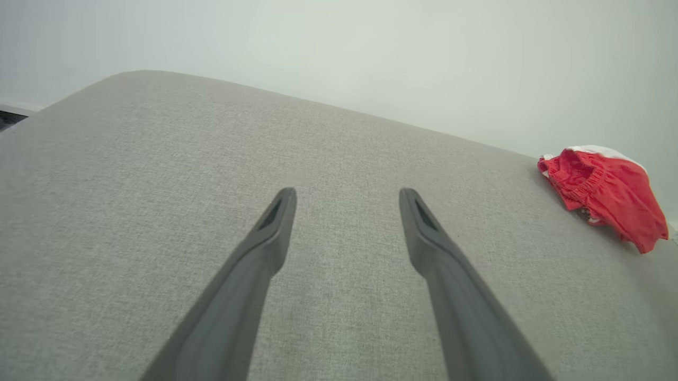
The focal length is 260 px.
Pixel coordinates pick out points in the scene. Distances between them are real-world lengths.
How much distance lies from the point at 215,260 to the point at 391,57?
471 mm

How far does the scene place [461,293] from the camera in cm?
6.5

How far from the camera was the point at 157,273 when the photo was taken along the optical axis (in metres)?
0.189

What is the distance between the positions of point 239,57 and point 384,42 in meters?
0.279

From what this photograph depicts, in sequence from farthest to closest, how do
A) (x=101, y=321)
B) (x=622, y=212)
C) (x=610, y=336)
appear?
1. (x=622, y=212)
2. (x=610, y=336)
3. (x=101, y=321)

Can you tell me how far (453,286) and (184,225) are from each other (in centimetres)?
22.4

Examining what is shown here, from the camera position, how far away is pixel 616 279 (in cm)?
29.8

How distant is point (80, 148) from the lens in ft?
0.828

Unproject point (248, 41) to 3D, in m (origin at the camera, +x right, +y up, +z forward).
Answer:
(-0.168, 0.257, 0.478)

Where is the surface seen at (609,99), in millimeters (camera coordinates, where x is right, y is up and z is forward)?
(608, 179, 549)

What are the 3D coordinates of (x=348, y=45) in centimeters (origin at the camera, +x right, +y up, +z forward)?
(1.9, 25.4, 48.9)

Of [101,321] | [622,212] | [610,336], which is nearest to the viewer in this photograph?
[101,321]

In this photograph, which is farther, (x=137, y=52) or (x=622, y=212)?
(x=137, y=52)

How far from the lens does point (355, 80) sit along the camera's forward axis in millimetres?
531

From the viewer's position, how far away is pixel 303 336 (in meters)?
0.186

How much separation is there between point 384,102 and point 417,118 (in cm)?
8.6

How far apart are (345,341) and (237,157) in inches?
8.47

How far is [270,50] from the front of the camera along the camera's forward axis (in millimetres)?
490

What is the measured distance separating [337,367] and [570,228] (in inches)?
14.63

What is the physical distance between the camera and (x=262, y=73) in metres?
0.517

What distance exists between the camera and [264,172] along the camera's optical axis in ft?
0.936

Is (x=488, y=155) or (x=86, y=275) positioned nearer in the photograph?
(x=86, y=275)

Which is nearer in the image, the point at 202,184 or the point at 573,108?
the point at 202,184
